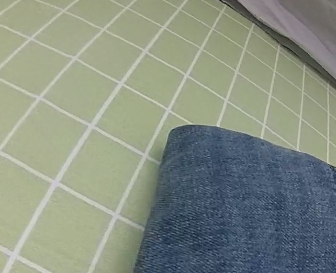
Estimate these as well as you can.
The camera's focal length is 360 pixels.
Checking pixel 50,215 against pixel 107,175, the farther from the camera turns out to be pixel 107,175.
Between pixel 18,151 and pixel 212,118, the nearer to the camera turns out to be pixel 18,151.
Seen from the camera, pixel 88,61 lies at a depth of 25.4 cm.
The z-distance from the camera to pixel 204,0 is 38.7 cm.
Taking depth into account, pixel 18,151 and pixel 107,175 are 5.4 cm apart.
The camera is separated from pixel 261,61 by 36.3 cm.
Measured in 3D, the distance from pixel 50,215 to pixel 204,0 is 30.6 cm.
